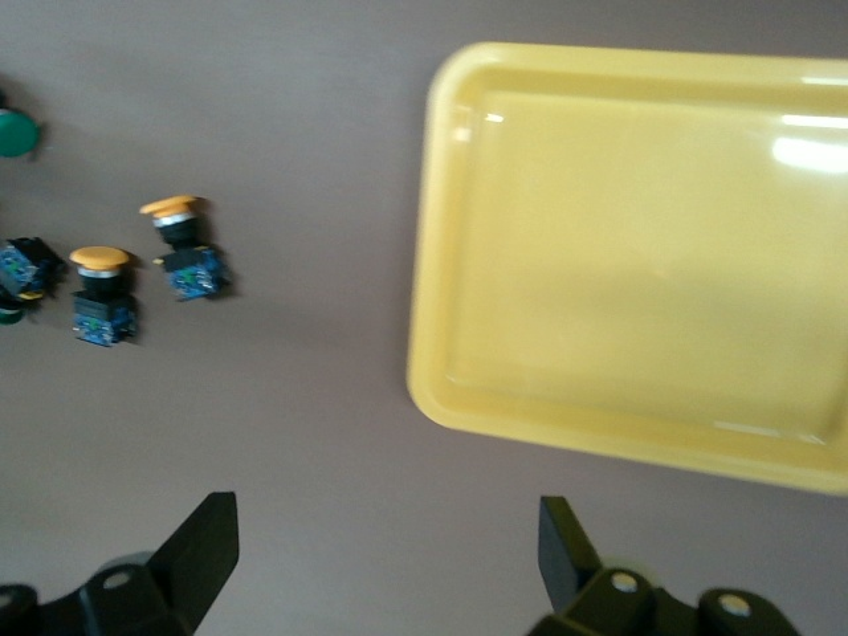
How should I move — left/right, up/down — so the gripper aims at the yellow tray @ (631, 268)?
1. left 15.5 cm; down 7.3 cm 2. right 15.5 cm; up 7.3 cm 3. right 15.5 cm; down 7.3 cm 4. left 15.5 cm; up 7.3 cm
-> 2. right 15.5 cm; up 7.3 cm
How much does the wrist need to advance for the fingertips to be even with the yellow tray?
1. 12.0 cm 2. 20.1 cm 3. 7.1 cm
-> 2. 20.1 cm
